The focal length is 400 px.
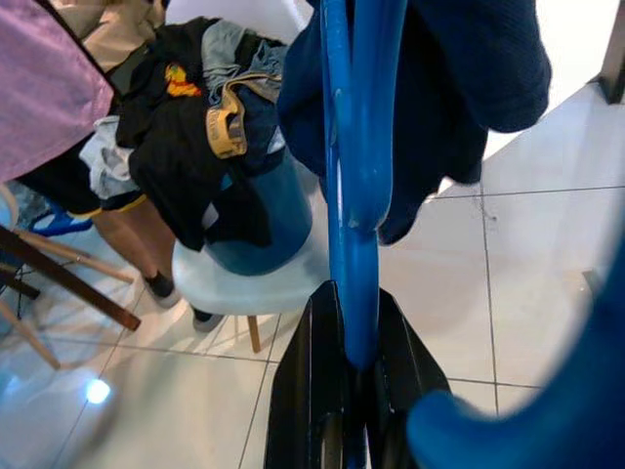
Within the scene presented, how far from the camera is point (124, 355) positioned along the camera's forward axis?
1118 millimetres

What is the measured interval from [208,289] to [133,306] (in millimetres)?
617

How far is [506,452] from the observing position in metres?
0.062

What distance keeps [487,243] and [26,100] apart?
943mm

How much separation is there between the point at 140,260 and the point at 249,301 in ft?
1.669

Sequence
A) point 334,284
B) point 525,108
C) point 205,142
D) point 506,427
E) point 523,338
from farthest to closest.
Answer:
1. point 523,338
2. point 205,142
3. point 525,108
4. point 334,284
5. point 506,427

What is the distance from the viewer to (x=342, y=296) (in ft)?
0.232

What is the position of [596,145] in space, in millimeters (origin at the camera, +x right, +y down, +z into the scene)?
(662, -194, 918)

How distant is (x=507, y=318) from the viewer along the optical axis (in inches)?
31.43

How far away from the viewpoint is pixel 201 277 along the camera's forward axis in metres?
0.770

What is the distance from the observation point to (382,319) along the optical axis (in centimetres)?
7.8

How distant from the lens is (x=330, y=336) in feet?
0.241

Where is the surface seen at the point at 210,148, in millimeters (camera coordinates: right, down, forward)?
(-135, -104, 507)

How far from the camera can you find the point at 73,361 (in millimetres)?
1175

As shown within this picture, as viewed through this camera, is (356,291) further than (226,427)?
No

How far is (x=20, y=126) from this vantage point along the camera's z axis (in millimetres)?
647

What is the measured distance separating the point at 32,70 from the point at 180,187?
0.370 meters

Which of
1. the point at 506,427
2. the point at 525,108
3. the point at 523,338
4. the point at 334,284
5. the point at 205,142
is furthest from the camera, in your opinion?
the point at 523,338

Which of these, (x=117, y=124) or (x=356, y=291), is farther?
(x=117, y=124)

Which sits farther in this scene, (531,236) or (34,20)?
(531,236)

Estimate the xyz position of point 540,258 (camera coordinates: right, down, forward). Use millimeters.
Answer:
(484, 65, 835)

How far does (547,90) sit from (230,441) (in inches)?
36.42

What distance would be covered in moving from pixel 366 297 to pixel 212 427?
97.2 centimetres
